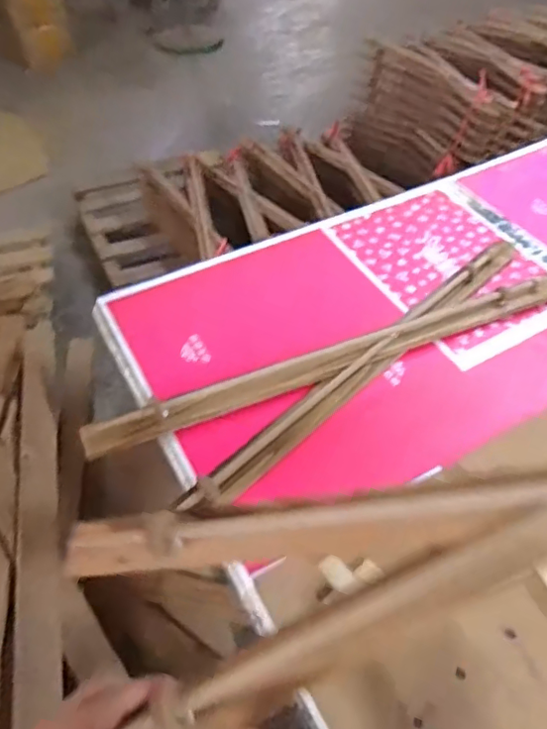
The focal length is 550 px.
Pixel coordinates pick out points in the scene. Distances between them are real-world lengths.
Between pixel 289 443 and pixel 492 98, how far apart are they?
1188 millimetres

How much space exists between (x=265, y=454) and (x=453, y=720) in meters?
0.346

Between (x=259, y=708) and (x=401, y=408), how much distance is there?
1.473ft

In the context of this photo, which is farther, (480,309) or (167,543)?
(480,309)

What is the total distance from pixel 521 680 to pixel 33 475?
66.0 centimetres

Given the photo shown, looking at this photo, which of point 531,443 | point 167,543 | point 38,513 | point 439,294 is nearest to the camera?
point 167,543

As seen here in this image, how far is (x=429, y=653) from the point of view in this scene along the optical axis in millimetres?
527

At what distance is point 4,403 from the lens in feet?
3.006

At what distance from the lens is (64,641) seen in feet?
2.171

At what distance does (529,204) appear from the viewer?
3.287 feet

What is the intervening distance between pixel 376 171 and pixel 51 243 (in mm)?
1092

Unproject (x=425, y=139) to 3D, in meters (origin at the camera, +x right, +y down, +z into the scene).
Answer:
(0.494, -0.725, 1.757)

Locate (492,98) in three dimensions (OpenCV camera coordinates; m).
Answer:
(0.573, -0.691, 1.405)

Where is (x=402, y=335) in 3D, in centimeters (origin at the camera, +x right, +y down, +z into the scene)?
(19.0, -4.3, 79.2)

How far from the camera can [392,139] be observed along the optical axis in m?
1.815

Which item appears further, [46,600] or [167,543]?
[46,600]

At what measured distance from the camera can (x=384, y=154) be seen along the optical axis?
1.835 meters

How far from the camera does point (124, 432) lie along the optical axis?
70.8 cm

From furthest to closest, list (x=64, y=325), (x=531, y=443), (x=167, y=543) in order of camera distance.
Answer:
(x=64, y=325) > (x=531, y=443) > (x=167, y=543)

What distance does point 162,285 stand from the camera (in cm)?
92.7

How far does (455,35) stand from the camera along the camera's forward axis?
1.741 metres

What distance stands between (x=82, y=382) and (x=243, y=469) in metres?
0.453

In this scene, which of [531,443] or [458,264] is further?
[458,264]
